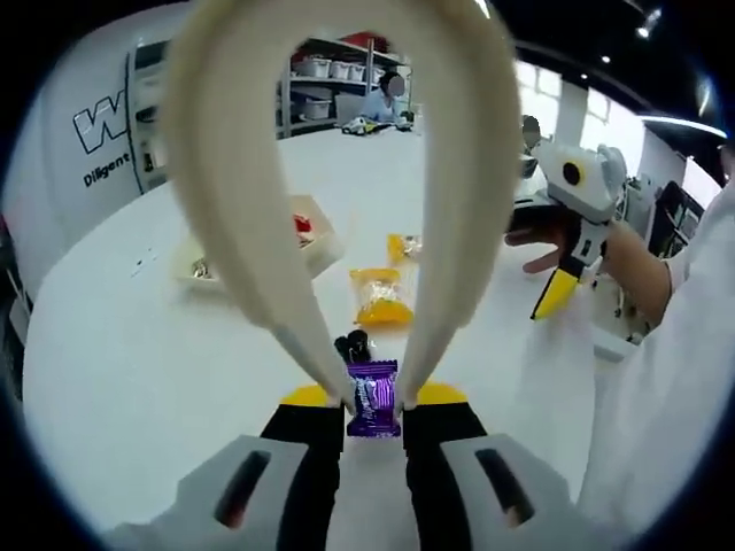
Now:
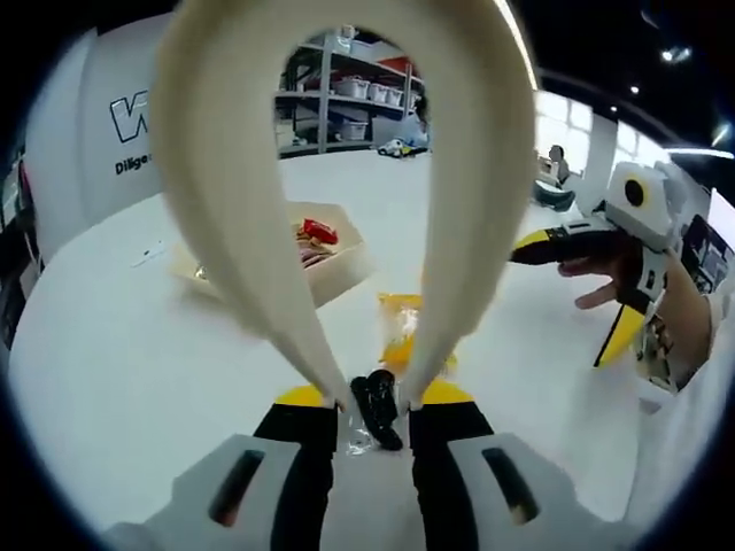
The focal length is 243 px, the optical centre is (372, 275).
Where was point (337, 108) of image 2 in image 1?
[299, 88]
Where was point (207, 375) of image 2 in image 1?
[221, 356]
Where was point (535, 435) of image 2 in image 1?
[487, 377]
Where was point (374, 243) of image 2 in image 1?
[343, 227]
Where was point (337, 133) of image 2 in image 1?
[300, 114]
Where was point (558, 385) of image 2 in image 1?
[507, 337]
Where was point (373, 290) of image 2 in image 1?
[345, 269]
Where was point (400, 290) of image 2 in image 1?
[367, 266]
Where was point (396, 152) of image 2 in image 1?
[360, 130]
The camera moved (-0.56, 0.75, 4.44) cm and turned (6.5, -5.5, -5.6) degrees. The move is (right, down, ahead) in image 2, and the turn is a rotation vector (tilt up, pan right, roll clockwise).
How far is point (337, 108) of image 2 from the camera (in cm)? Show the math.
Match in image 1: (299, 88)
Lens distortion: too large to triangulate
Estimated depth: about 235.0 cm
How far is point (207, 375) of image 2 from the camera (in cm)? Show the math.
Match in image 1: (221, 356)
Lens distortion: too large to triangulate
Estimated depth: about 12.4 cm
